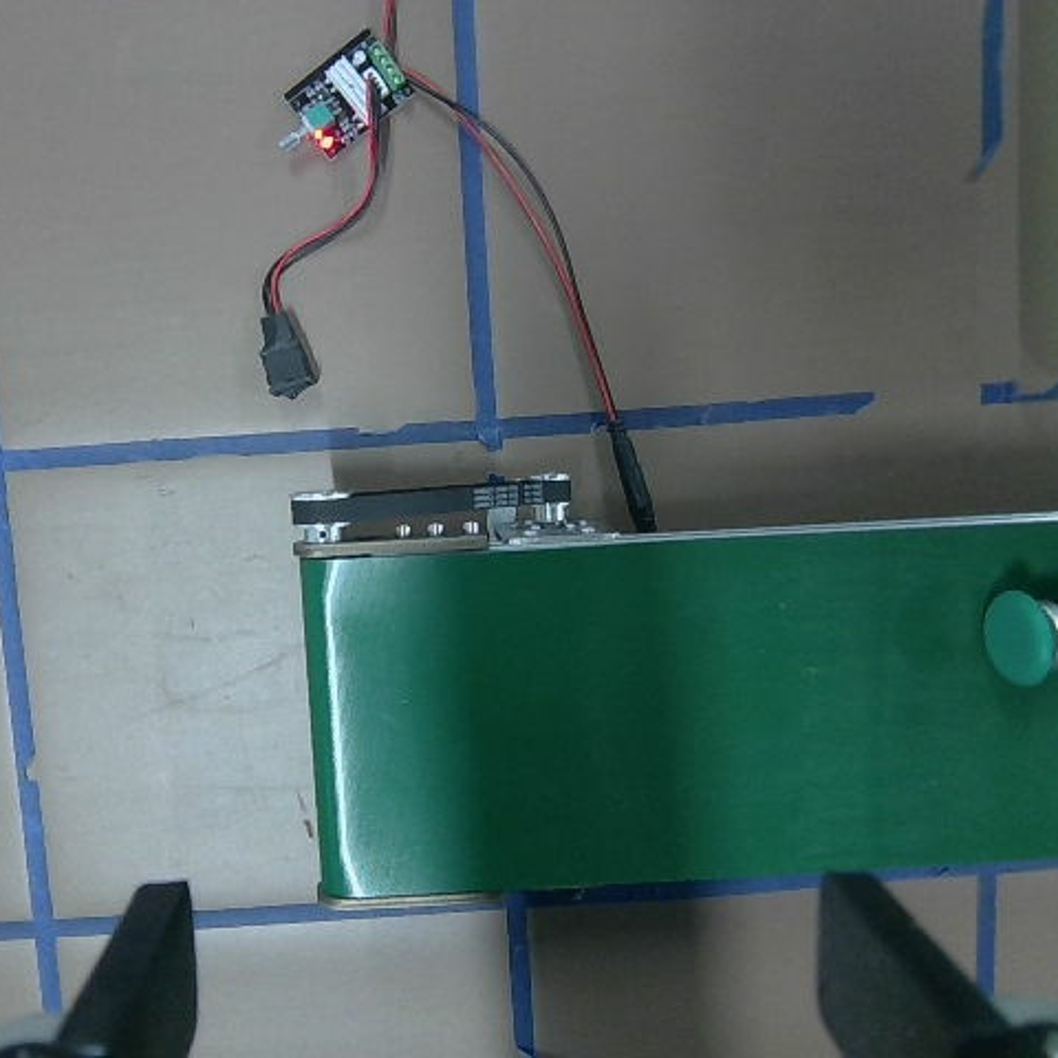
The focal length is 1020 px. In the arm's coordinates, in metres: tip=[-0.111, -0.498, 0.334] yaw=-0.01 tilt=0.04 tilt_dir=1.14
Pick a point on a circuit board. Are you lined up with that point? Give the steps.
Circuit board: at (331, 98)
Spot straight below the gripper: (444, 619)
Offset right in the picture ≈ -0.046 m
Offset up in the picture ≈ 0.232 m
Picture right, in the arm's axes = (cos(yaw), sin(yaw)) = (cos(-0.01), sin(-0.01)) = (1.000, -0.010)
Picture up, in the arm's axes = (-sin(yaw), cos(yaw)) = (0.010, 1.000)
Move = offset right · picture right + offset up · picture up = -0.046 · (1.000, -0.010) + 0.232 · (0.010, 1.000) = (-0.044, 0.232) m
Goal = tip + move = (-0.111, -0.498) + (-0.044, 0.232) = (-0.155, -0.266) m
Length of the move = √((-0.044)² + 0.232²) = 0.236 m
Lined up (within 0.02 m)? 0.236 ≥ 0.02, so no
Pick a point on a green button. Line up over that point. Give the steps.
Green button: at (1021, 638)
Spot straight below the gripper: (444, 619)
Offset right in the picture ≈ 0.237 m
Offset up in the picture ≈ -0.011 m
Picture right, in the arm's axes = (cos(yaw), sin(yaw)) = (cos(-0.01), sin(-0.01)) = (1.000, -0.010)
Picture up, in the arm's axes = (-sin(yaw), cos(yaw)) = (0.010, 1.000)
Move = offset right · picture right + offset up · picture up = 0.237 · (1.000, -0.010) + (-0.011) · (0.010, 1.000) = (0.237, -0.013) m
Goal = tip + move = (-0.111, -0.498) + (0.237, -0.013) = (0.126, -0.511) m
Length of the move = √(0.237² + (-0.013)²) = 0.237 m
Lined up already (within 0.02 m)? 0.237 ≥ 0.02, so no
